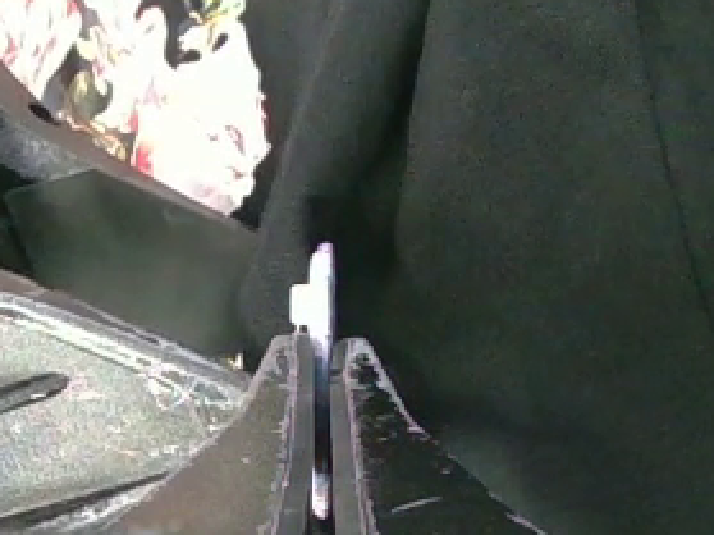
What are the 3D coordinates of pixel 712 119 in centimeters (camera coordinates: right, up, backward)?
(5.8, 2.4, -16.3)

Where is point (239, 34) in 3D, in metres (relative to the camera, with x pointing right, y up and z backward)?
(-0.027, 0.053, -0.227)

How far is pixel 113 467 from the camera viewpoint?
158 mm

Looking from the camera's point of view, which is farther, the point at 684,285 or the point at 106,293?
the point at 106,293

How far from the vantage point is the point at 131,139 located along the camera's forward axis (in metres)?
0.252

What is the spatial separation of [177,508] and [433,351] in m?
0.114

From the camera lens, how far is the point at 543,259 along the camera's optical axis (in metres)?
0.179

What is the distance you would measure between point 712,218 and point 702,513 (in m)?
0.049

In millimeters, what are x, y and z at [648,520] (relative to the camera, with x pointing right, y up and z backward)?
(50, -43, -172)

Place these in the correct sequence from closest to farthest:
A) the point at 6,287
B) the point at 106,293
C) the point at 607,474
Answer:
1. the point at 6,287
2. the point at 607,474
3. the point at 106,293

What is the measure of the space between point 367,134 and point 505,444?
2.49 inches

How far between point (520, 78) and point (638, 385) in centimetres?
5.7

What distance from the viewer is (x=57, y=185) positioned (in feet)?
0.704

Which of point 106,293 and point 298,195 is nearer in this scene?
point 298,195

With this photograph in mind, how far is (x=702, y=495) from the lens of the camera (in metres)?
0.168

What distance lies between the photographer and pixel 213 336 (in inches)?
8.67

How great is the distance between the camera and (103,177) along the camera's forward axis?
213 mm

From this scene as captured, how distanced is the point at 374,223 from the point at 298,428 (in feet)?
0.306

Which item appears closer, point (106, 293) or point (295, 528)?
point (295, 528)

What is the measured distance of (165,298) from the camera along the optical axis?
0.219 metres

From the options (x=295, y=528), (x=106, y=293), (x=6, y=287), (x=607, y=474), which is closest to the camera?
(x=295, y=528)

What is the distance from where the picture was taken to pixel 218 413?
0.503 ft
